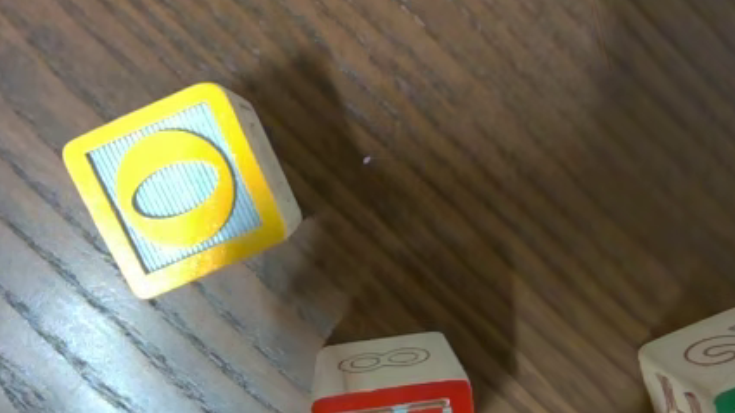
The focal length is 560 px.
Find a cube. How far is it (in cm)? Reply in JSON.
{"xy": [175, 168], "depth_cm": 9.5}
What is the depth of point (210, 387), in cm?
13.4
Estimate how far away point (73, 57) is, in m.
0.118
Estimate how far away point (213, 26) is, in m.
0.118
